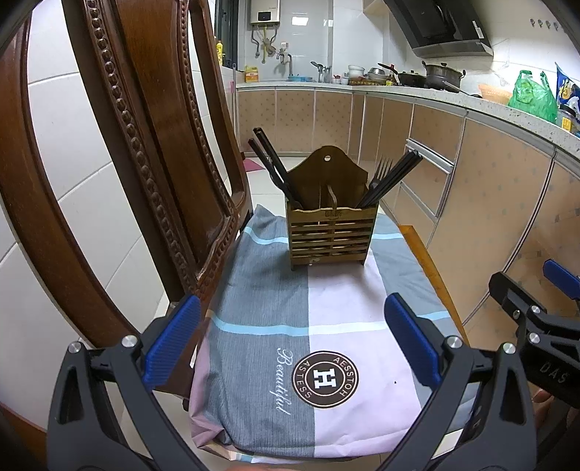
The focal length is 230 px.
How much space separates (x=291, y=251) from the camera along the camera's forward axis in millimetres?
379

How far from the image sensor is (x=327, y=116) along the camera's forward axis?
78.78 inches

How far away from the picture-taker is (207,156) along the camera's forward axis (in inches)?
11.93

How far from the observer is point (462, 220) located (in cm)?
64.4

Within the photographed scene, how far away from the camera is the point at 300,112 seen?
1.983 m

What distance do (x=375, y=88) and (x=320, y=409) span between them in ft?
5.722

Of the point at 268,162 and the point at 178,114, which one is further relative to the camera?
the point at 268,162

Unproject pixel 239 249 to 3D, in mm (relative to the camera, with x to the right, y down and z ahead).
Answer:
(-96, 26, 424)

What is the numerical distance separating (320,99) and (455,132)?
1.617m

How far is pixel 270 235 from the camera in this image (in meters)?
0.489

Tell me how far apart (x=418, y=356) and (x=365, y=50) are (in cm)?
263.6

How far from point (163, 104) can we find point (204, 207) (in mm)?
148

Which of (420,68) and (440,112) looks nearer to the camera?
(440,112)

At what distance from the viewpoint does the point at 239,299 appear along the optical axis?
1.152ft

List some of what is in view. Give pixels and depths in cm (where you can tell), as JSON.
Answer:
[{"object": "slatted wooden utensil holder", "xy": [331, 236], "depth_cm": 36.2}, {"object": "fork", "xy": [382, 169]}, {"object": "checked cloth", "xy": [262, 302], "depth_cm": 34.9}]

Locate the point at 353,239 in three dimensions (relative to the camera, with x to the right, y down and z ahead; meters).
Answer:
(0.107, 0.007, 0.371)

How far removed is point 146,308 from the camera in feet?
2.312

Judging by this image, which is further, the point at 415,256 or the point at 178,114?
the point at 415,256
